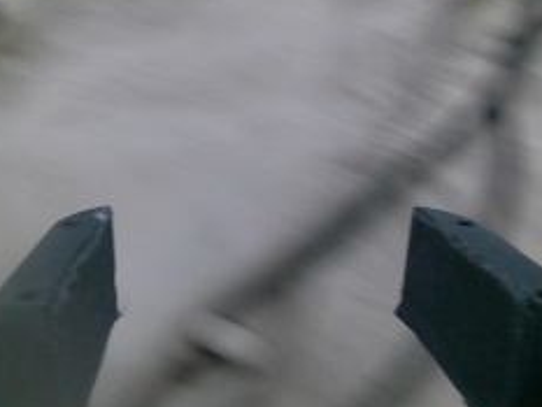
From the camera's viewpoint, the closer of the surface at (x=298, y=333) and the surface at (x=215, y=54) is the surface at (x=298, y=333).
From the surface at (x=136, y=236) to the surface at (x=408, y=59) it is 160 millimetres.
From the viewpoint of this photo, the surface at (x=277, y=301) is 183 millimetres away.
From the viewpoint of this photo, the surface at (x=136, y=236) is 200 millimetres away.
